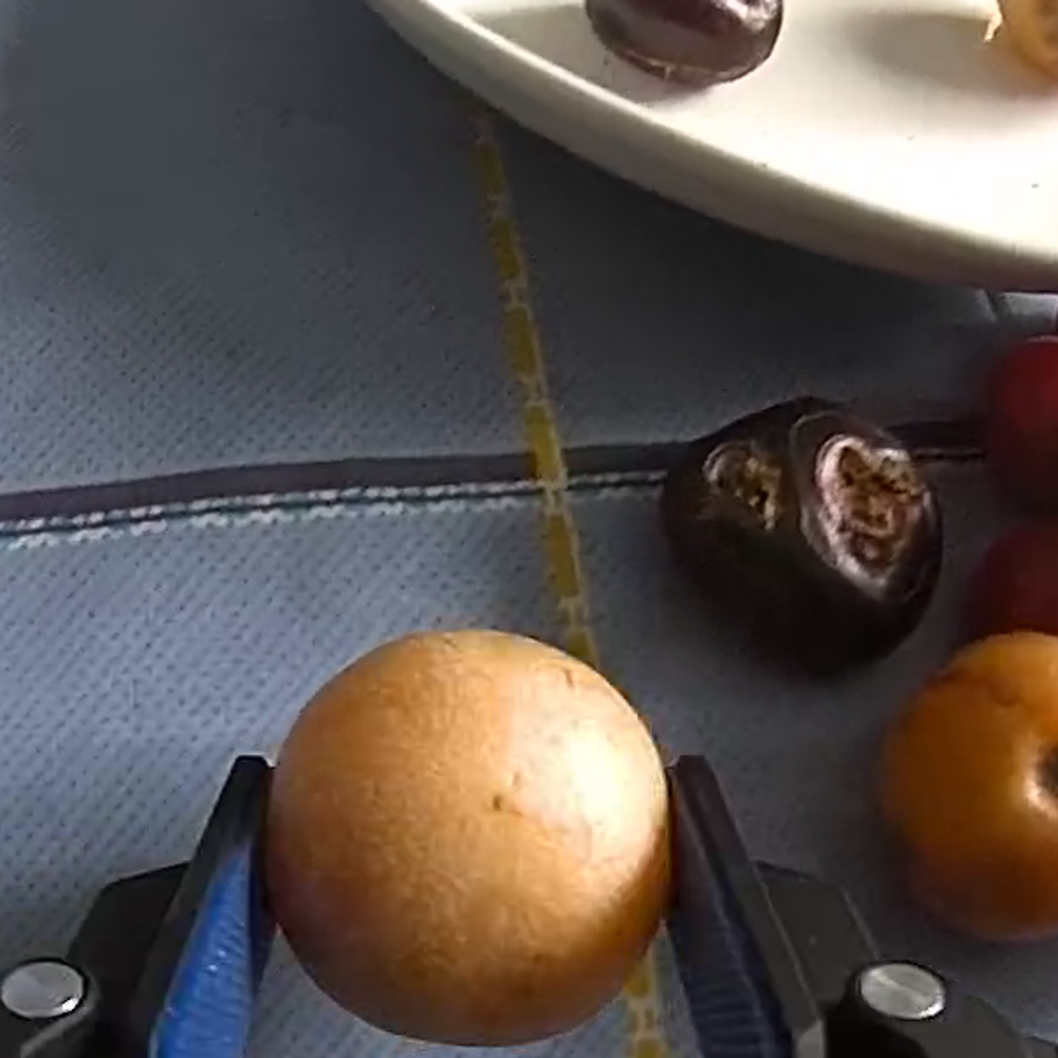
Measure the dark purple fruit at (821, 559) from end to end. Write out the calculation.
Physical span ≈ 4.1 cm
Endpoints: (750, 416), (872, 659)
Apparent span = √((872 - 750)² + (659 - 416)²) = 272 px
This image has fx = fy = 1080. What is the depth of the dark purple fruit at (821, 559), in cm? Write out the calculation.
Distance = focal length × physical span / apparent span = 1080 × 4.1 / 272 = 16.3 cm
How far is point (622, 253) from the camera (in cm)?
19.9
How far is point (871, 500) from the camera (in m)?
0.157
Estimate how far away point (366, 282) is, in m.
0.188
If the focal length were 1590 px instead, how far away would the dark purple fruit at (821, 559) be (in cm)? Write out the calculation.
Distance = focal length × physical span / apparent span = 1590 × 4.1 / 272 = 24.0 cm
